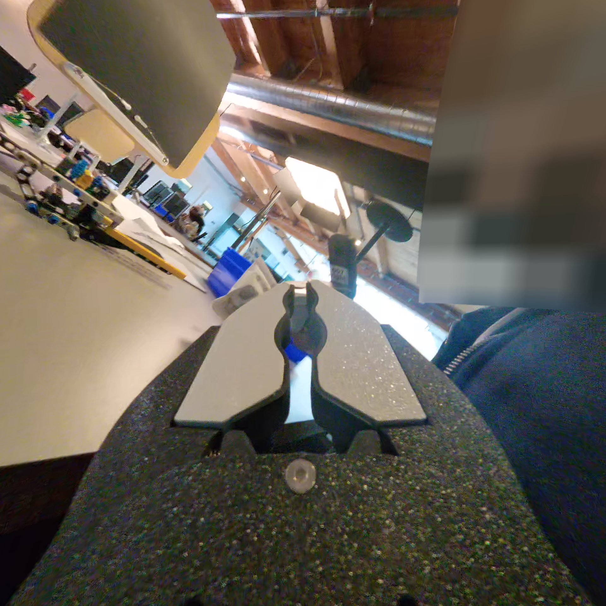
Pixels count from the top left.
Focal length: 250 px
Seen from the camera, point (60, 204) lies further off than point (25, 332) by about 133 millimeters.
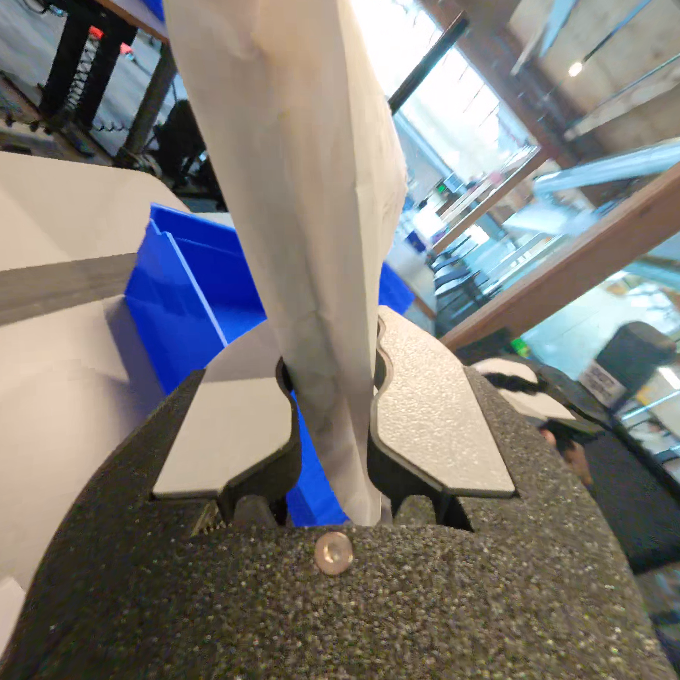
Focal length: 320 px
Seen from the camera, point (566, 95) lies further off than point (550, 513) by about 4525 millimeters.
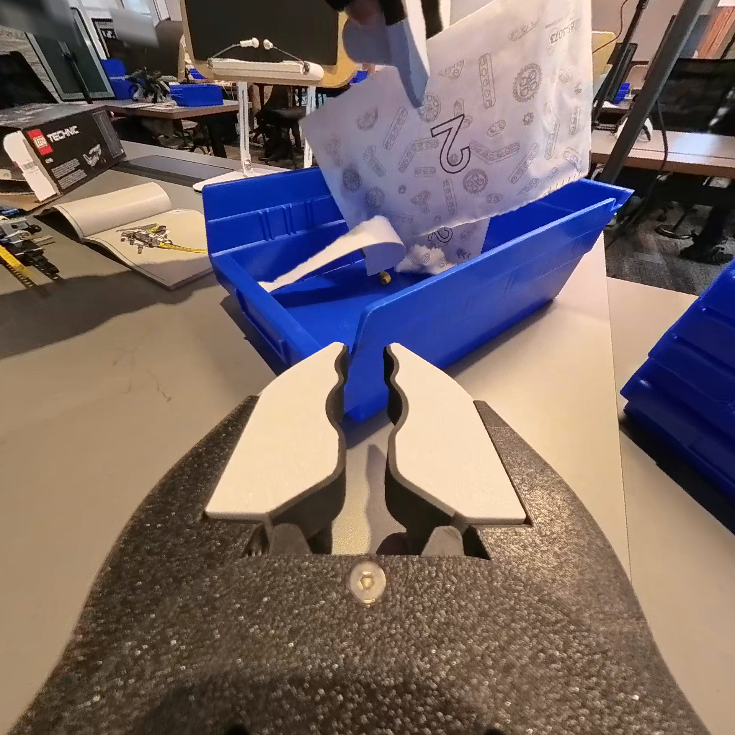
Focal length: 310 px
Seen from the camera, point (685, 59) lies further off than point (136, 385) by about 1886 millimeters.
